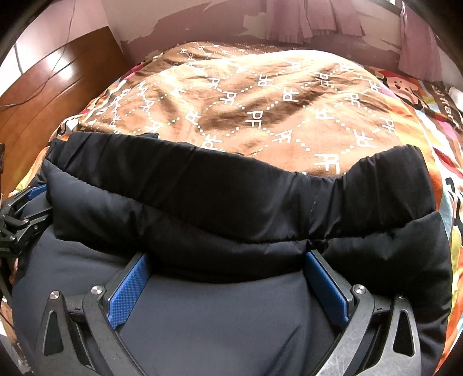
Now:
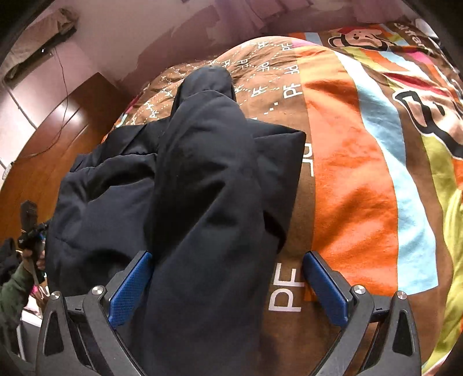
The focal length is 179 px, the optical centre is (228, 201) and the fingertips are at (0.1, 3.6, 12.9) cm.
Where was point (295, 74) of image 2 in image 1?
[394, 134]
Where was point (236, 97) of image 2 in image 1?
[328, 126]
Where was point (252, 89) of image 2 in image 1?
[351, 129]
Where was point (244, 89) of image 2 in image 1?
[338, 121]
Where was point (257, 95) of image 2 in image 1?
[367, 147]
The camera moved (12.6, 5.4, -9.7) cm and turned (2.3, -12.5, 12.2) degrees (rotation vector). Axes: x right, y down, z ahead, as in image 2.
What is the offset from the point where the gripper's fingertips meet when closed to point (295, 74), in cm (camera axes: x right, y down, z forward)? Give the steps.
In image 1: (394, 134)
Lens distortion: too large to triangulate
Estimated depth ≈ 19.3 cm
Right of the camera ≈ 9.5 cm
Down from the camera ≈ -18.1 cm
Offset = (right, down, depth) - fingertips = (9.5, -18.1, 19.3) - (0.1, 3.6, 12.9) = (9.4, -21.7, 6.4) cm
Between the fingers? no
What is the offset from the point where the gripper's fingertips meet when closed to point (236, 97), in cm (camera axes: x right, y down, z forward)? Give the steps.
In image 1: (328, 126)
Lens distortion: too large to triangulate
Estimated depth ≈ 25.5 cm
Right of the camera ≈ 1.4 cm
Down from the camera ≈ -17.0 cm
Offset = (right, down, depth) - fingertips = (1.4, -17.0, 25.5) - (0.1, 3.6, 12.9) = (1.3, -20.6, 12.6) cm
Between the fingers? no
